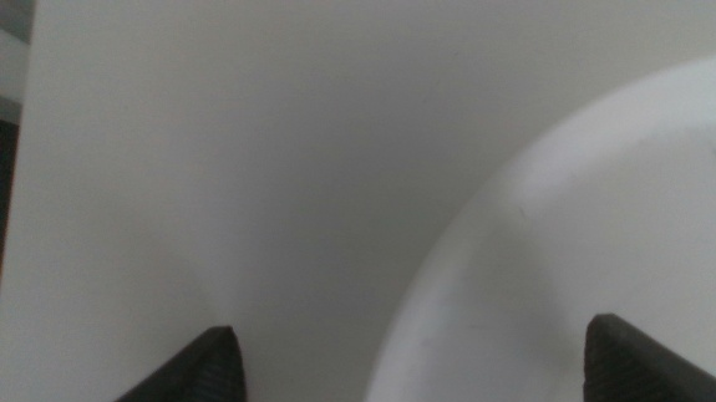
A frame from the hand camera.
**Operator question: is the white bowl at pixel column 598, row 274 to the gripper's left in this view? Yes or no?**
no

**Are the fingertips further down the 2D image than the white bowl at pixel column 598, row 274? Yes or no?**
yes

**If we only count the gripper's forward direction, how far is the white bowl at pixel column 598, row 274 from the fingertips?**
approx. 3cm

